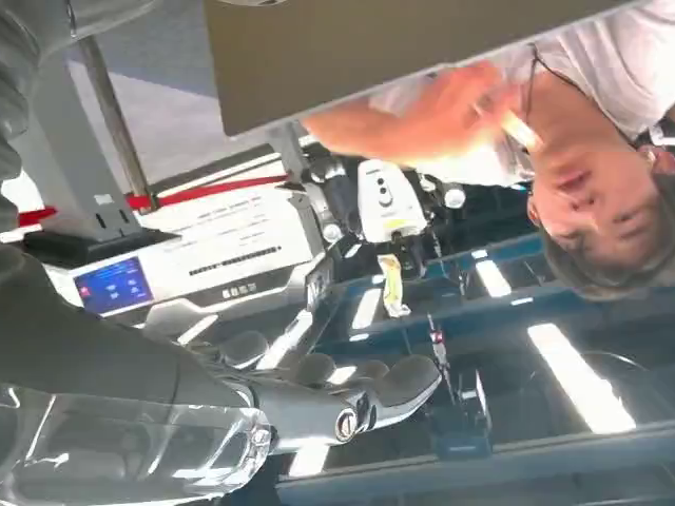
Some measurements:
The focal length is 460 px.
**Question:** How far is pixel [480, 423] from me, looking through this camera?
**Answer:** 83.9 inches

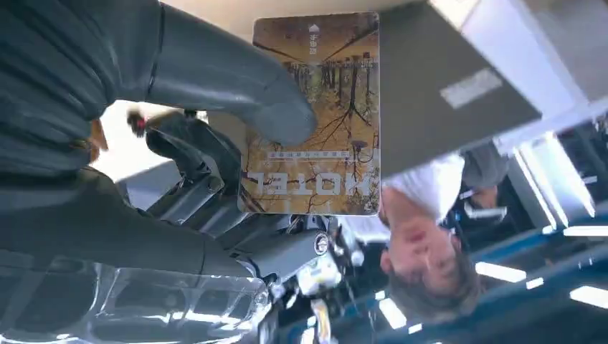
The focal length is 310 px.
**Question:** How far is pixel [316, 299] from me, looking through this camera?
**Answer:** 80.7 inches

